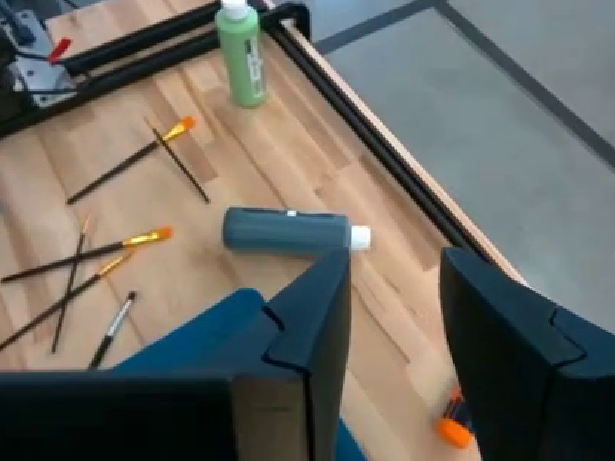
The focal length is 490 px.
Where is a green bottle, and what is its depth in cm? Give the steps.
Pixel: (238, 20)
Opposite edges: (221, 50), (258, 46)
Span in the image = sqrt((258 - 221)^2 + (50 - 46)^2) = 37 px
Actual span ≈ 4.6 cm
Distance = focal length * actual span / span in the image = 490 * 4.6 / 37 = 60.9 cm
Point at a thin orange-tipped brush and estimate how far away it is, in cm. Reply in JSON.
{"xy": [189, 121], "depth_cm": 65.5}
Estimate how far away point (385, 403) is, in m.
0.49
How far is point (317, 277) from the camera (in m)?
0.09
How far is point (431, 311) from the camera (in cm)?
54.3
